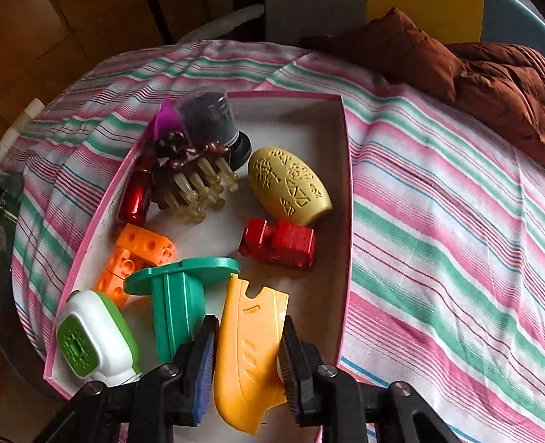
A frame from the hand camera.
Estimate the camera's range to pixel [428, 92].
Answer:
I'd say 273 millimetres.
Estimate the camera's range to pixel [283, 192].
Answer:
I'd say 161 millimetres.
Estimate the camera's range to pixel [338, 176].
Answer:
I'd say 188 millimetres.
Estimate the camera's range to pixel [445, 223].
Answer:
I'd say 171 millimetres.
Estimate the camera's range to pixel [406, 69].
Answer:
I'd say 266 millimetres.
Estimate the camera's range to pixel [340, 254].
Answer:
I'd say 155 millimetres.
